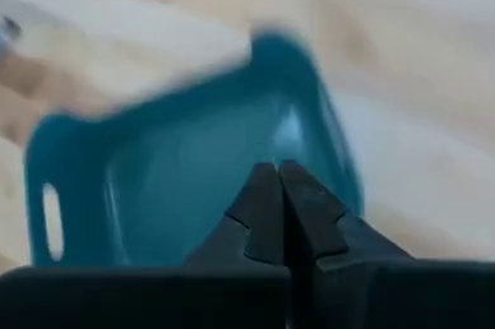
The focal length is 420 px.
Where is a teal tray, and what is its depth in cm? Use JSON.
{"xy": [144, 167], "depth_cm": 33.9}
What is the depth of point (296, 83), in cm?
31.7
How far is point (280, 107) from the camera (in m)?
0.317
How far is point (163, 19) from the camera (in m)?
0.378
